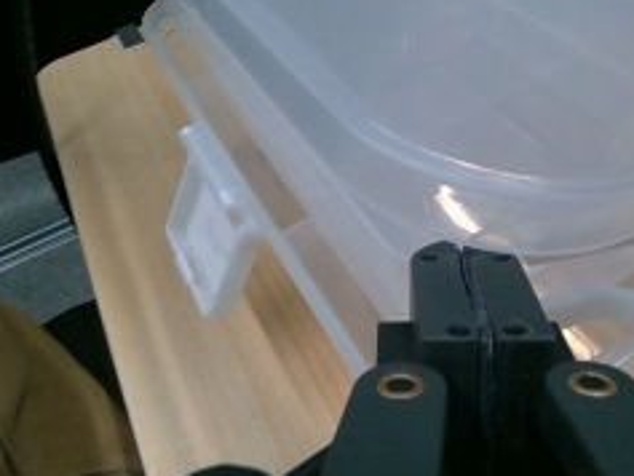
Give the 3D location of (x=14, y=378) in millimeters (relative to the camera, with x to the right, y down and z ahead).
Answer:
(-160, 76, 341)

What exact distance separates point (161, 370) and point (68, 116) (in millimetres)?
294

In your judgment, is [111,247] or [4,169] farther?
[4,169]

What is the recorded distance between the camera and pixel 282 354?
290 millimetres

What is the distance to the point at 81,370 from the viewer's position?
37.6 cm

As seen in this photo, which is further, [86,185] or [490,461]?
[86,185]

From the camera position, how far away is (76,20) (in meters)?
1.155

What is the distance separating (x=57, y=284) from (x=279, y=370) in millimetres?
1150

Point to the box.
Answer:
(541, 73)

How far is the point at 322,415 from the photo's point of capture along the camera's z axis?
0.856 feet

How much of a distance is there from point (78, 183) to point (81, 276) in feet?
3.068

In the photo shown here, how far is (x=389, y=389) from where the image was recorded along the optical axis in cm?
7.1

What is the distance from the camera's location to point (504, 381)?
0.076m

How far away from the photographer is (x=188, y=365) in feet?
0.993

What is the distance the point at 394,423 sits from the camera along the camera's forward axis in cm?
6.3

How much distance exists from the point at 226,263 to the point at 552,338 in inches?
6.86

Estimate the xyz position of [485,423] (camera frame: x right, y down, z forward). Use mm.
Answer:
(24, 26, 78)
